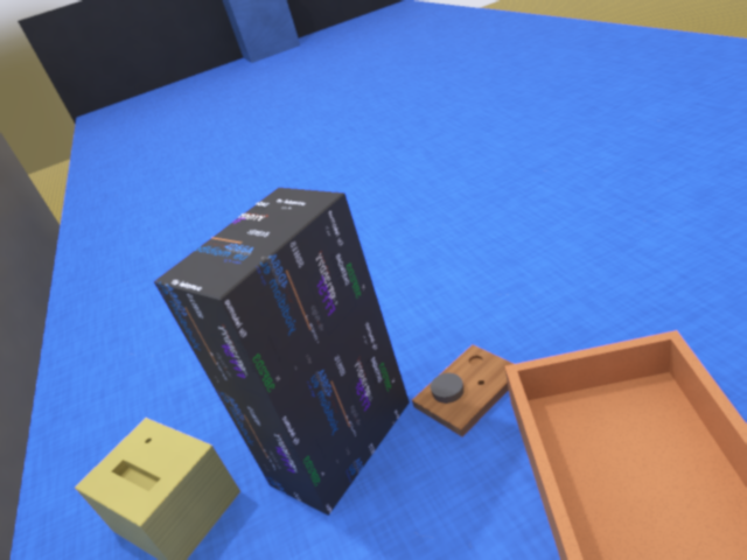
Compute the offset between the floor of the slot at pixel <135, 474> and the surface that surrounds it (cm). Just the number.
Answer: 0.8
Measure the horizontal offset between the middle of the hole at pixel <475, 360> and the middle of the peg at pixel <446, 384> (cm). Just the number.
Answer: 3.4
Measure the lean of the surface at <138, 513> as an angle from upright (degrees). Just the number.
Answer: 90
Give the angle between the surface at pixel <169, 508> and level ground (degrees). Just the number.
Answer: 90
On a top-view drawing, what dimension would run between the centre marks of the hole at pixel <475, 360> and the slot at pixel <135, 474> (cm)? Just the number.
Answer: 23.5
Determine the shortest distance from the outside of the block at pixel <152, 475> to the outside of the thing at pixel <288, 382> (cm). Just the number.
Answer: 2.0
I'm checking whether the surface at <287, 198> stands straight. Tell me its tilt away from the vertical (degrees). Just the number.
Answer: 90
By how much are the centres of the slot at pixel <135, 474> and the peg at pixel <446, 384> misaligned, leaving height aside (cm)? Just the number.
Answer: 20.5
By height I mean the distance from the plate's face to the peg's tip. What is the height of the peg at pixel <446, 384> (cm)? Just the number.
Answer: 0.6
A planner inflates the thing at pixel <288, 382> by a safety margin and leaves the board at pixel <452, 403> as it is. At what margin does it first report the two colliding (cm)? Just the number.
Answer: 0.4
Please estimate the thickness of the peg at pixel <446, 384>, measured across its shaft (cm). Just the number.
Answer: 2.3
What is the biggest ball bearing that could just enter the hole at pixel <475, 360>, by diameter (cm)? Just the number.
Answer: 1.0
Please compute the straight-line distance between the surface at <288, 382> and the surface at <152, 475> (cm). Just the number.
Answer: 12.3
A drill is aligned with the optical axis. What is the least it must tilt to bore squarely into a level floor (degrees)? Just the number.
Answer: 57
